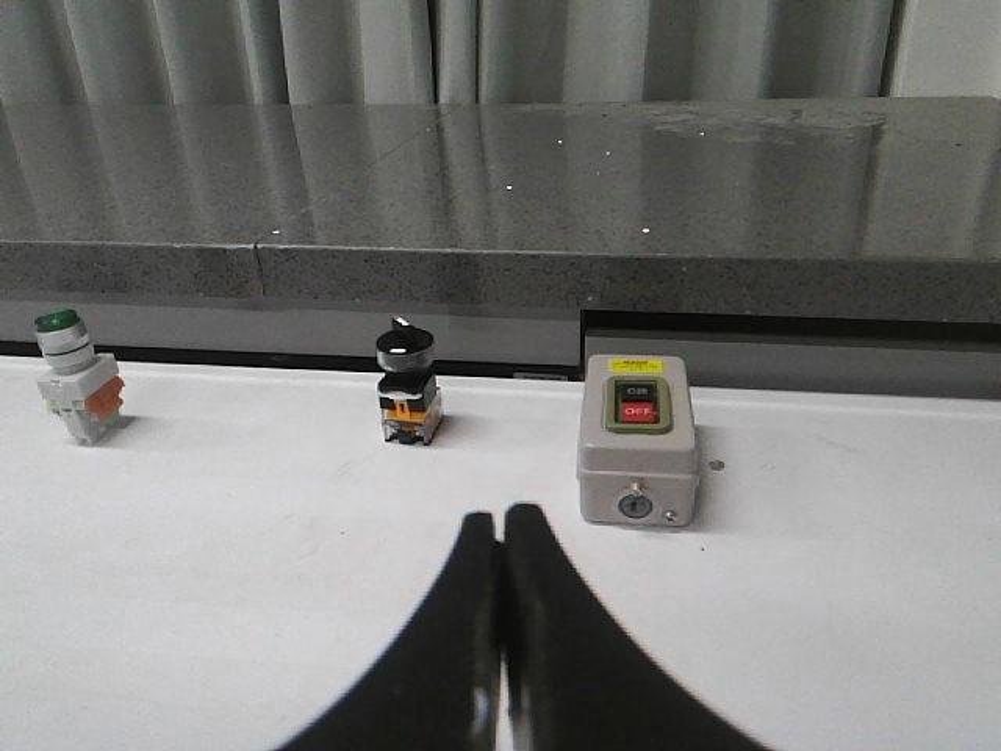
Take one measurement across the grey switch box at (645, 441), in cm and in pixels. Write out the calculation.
True size ≈ 5.6 cm
Edges: (579, 441), (695, 441)
Size in the image = 695 - 579 = 116 px
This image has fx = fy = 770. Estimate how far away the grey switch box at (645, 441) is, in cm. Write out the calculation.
Depth = focal length * true size / size in the image = 770 * 5.6 / 116 = 37.2 cm
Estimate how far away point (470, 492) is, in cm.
42.7
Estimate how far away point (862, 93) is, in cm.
99.9
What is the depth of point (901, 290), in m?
0.457
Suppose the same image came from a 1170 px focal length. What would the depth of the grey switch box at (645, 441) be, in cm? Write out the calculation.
Depth = focal length * true size / size in the image = 1170 * 5.6 / 116 = 56.5 cm
